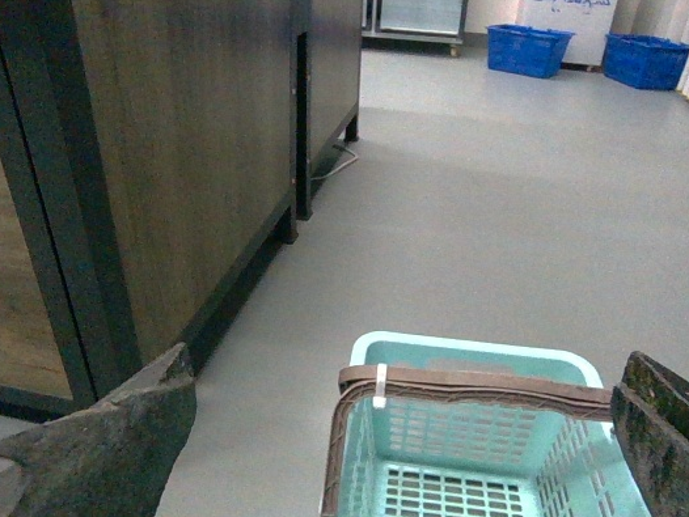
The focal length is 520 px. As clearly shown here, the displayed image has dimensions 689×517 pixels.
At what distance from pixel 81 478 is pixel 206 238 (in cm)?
74.8

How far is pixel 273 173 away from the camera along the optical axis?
105.3 centimetres

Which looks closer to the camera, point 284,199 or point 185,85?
point 185,85

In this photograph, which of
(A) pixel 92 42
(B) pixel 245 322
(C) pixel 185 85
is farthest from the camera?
(B) pixel 245 322

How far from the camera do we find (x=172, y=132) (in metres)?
0.656

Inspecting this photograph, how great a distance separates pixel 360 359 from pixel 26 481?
59.0 centimetres

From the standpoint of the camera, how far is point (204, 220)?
78.0 cm

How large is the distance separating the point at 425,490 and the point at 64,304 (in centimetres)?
49.2

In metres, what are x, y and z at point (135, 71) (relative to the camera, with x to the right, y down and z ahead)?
(-0.224, -0.202, 0.564)

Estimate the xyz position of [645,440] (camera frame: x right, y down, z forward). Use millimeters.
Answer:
(51, 31, 87)

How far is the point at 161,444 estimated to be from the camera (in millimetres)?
87

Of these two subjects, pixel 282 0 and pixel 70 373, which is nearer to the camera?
pixel 70 373

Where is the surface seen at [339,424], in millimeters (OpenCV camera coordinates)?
(-4, 141, 445)

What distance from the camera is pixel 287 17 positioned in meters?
1.015

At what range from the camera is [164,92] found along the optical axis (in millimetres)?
628

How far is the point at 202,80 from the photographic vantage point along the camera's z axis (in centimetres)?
71.6

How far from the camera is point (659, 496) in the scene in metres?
0.083

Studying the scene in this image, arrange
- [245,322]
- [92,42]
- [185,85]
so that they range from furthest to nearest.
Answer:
[245,322] → [185,85] → [92,42]

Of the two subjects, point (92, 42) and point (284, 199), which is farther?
point (284, 199)

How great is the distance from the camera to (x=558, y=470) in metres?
0.626

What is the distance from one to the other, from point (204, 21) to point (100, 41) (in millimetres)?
235

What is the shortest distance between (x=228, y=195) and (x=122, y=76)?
326mm

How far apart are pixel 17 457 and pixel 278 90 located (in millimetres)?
1027
